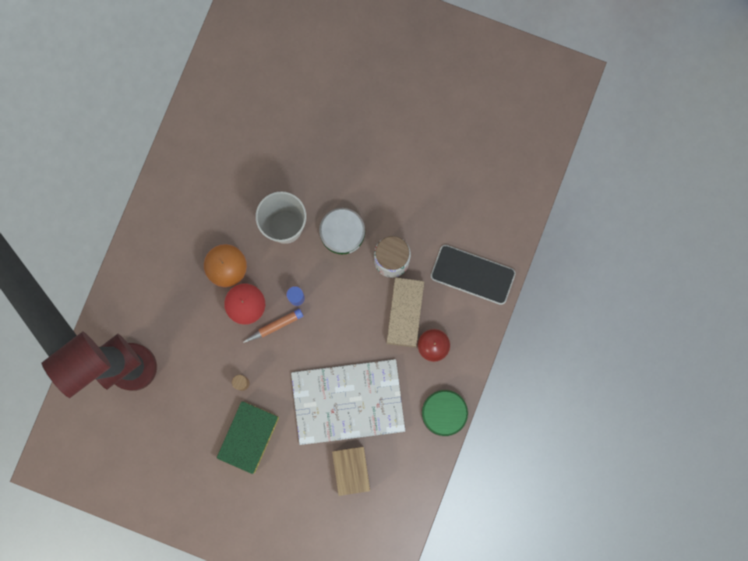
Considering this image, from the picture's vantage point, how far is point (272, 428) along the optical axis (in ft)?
7.248

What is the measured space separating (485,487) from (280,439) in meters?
0.856

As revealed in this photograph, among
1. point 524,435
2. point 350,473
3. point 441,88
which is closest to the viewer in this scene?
point 350,473

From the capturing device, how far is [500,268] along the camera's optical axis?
7.440ft

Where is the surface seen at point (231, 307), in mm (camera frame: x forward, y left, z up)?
(2202, 260, -49)

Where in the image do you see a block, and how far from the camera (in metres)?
(351, 471), 2.182 metres

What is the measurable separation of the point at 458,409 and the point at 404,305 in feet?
0.707

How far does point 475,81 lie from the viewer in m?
2.322

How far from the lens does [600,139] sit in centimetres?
304.6

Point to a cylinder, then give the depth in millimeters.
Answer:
(240, 382), 2197 millimeters

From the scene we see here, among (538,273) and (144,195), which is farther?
(538,273)

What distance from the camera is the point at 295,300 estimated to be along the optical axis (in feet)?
7.265

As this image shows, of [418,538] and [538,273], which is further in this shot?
[538,273]

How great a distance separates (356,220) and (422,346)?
0.267 m

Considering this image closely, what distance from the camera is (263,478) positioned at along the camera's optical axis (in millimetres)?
2226

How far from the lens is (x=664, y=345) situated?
9.775ft

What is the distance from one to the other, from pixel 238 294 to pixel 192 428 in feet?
0.880

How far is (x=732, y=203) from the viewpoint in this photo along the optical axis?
9.923 ft

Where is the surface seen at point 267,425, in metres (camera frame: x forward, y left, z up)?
(2.210, 0.195, -0.267)
